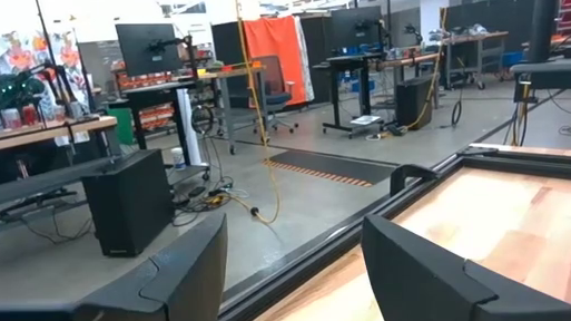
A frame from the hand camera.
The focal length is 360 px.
How far from the camera would you say the point at [506, 234] is?
A. 0.3 m B. 0.5 m
B.
Roughly how far is the point at [21, 201] from the point at [561, 285] in the actual scene?
A. 2.3 m B. 3.4 m C. 1.5 m D. 5.0 m
B.
Is it the case that the point at [561, 285] is closer to the camera than the point at [209, 139]?
A. No B. Yes
B.
Which is nearer to us in this shot, the point at [21, 201] or the point at [33, 94]?
A. the point at [21, 201] B. the point at [33, 94]
B.
If I'm looking through this camera, how far away is the point at [476, 258]?
A. 0.4 m B. 0.2 m C. 0.1 m
A.
Depth of the point at [78, 132] from the viewer?
A. 2.3 m B. 3.6 m
A.
